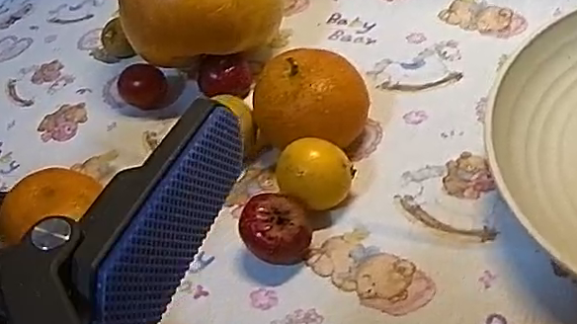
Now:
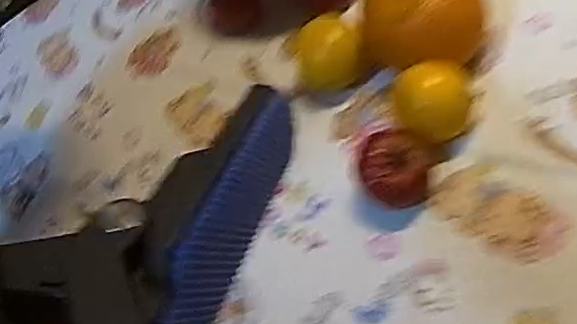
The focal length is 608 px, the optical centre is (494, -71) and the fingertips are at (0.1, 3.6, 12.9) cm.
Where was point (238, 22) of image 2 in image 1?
[143, 101]
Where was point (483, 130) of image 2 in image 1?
[359, 204]
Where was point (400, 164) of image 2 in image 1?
[282, 221]
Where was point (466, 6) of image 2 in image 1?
[351, 92]
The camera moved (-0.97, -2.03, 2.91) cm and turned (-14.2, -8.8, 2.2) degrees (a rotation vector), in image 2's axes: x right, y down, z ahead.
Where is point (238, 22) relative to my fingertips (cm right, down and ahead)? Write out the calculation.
In image 1: (143, 101)
Lens distortion: too large to triangulate
Depth ≈ 26.1 cm
Right of the camera ≈ -11.8 cm
Down from the camera ≈ 4.3 cm
Offset = (right, down, depth) - fingertips = (-11.8, 4.3, 26.1) - (0.1, 3.6, 12.9) = (-11.9, 0.7, 13.2) cm
Would the fingertips close on that exact spot? no
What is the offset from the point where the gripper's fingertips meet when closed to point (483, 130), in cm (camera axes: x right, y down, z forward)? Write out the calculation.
In image 1: (359, 204)
Lens distortion: too large to triangulate
Depth ≈ 20.5 cm
Right of the camera ≈ -0.4 cm
Down from the camera ≈ 7.1 cm
Offset = (right, down, depth) - fingertips = (-0.4, 7.1, 20.5) - (0.1, 3.6, 12.9) = (-0.5, 3.5, 7.6) cm
Would the fingertips close on that exact spot? no
